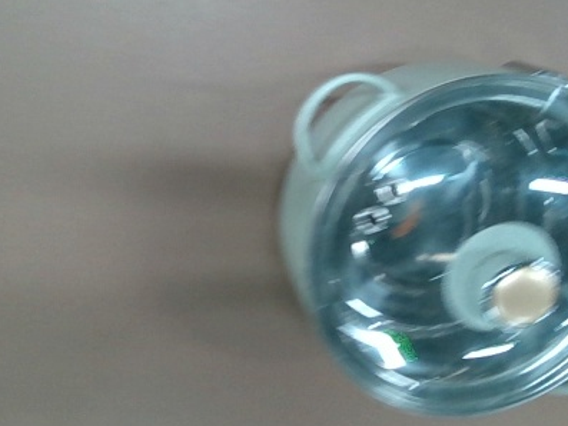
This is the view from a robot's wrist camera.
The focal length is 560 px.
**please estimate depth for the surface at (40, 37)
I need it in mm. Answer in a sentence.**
From the lens, the surface at (40, 37) is about 426 mm away.

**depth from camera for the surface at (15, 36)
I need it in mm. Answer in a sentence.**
Measured from the camera, the surface at (15, 36) is 423 mm away.

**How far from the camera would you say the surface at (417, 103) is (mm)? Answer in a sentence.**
In camera coordinates, the surface at (417, 103) has a depth of 325 mm.

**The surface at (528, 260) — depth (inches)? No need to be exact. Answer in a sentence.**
The range from the camera to the surface at (528, 260) is 12 in.

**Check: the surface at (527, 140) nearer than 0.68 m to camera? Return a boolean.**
True

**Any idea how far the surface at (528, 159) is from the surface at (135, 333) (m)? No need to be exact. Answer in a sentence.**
Taking depth into account, the surface at (528, 159) and the surface at (135, 333) are 0.36 m apart.

